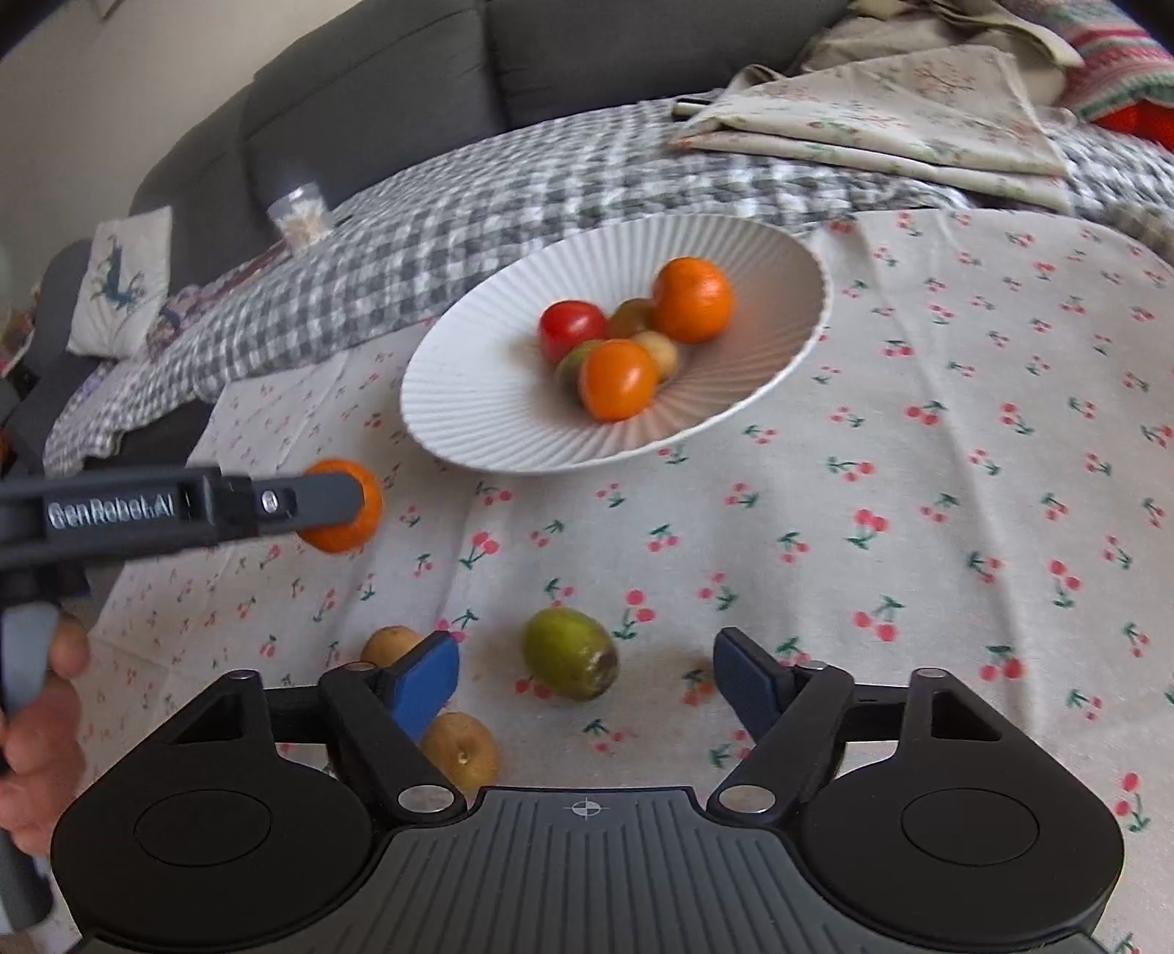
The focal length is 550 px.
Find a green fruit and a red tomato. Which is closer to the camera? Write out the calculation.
Green fruit: at (569, 650), depth ~ 16.3 cm
Red tomato: at (569, 323), depth ~ 26.7 cm
Comparison: 16.3 < 26.7
Closer to the camera: green fruit
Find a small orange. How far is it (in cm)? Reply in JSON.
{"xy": [690, 289], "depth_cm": 23.1}
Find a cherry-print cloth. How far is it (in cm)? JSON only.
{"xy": [952, 488], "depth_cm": 17.2}
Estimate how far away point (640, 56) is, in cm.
58.5
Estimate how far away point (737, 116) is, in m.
0.312
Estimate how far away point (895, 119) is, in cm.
31.8
